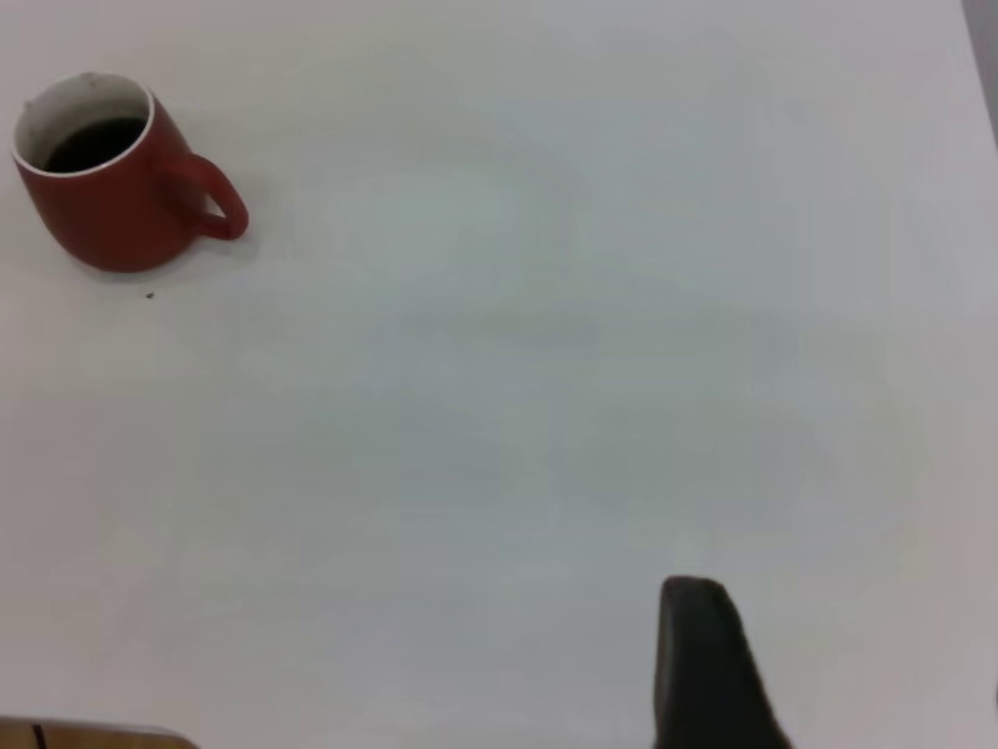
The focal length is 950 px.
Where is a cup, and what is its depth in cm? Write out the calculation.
Position in the image: (111, 184)
Opposite edges: (56, 238), (179, 129)
Size in the image = √((179 - 56)² + (238 - 129)²) = 164 px
Physical size ≈ 9.7 cm
Distance from the camera = focal length · physical size / size in the image = 950 · 9.7 / 164 = 56.2 cm
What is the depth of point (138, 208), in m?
0.536
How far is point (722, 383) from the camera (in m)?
0.538
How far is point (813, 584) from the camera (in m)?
0.481
